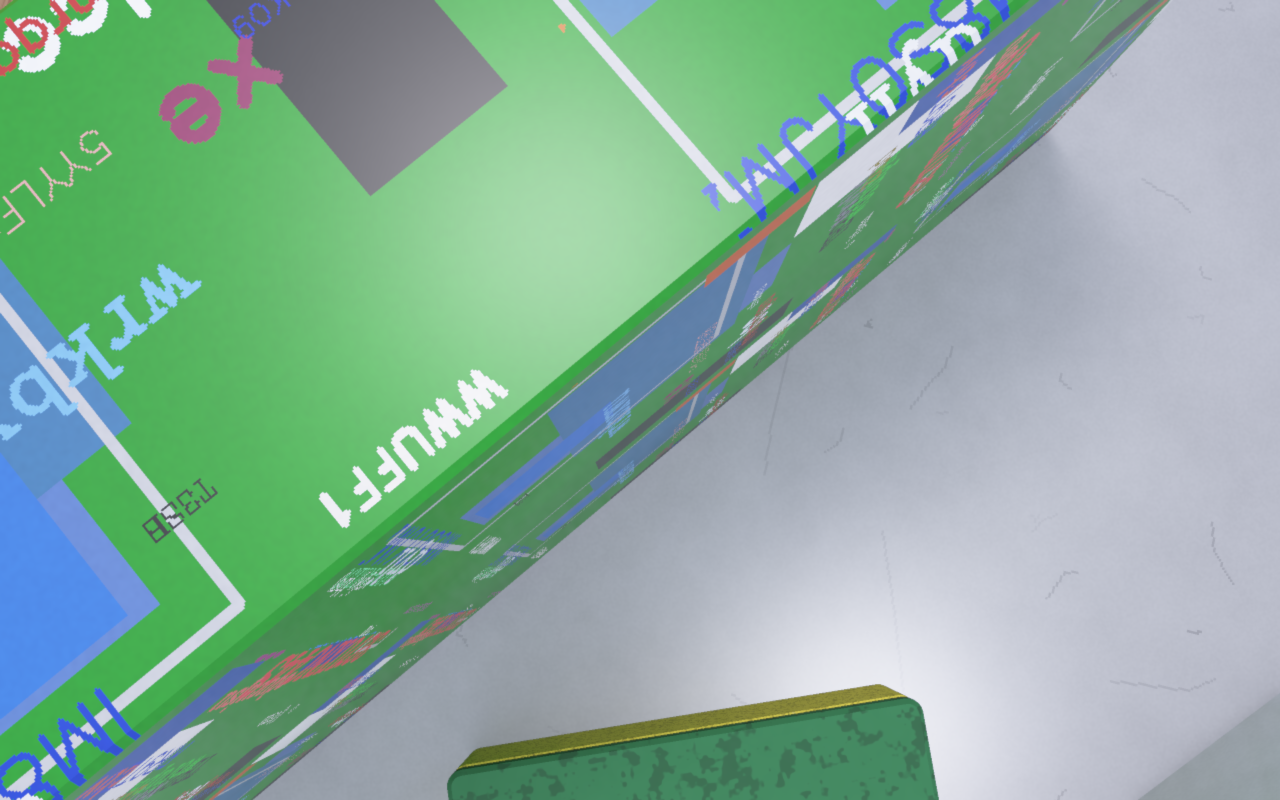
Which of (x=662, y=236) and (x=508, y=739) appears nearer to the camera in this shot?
(x=662, y=236)

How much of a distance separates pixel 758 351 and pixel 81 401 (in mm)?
148

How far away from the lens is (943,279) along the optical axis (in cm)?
31.3

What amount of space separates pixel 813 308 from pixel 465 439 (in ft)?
0.486

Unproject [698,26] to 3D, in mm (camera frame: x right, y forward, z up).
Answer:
(5, 118, 33)

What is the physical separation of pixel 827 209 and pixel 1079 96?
0.168 meters

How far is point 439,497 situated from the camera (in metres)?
0.118

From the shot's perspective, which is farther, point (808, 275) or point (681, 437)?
point (681, 437)

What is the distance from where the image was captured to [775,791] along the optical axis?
264 mm

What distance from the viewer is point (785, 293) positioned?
0.188 m

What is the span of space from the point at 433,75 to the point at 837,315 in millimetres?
205

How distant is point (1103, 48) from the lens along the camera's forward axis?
0.223m

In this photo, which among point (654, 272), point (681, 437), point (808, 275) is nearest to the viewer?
point (654, 272)

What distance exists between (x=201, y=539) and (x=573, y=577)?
0.641 ft

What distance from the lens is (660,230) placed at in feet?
0.380

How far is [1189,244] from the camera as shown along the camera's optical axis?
0.314 meters

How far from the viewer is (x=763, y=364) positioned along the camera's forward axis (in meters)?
0.288

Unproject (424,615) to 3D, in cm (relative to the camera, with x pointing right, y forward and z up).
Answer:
(-3.4, 21.1, -3.4)

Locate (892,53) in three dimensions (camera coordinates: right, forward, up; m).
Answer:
(0.022, 0.118, 0.030)

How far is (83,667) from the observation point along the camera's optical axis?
11.1 cm

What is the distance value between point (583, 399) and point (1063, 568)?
20.5 centimetres

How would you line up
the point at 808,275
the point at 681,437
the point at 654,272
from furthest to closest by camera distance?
the point at 681,437
the point at 808,275
the point at 654,272

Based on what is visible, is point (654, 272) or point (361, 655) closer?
point (654, 272)
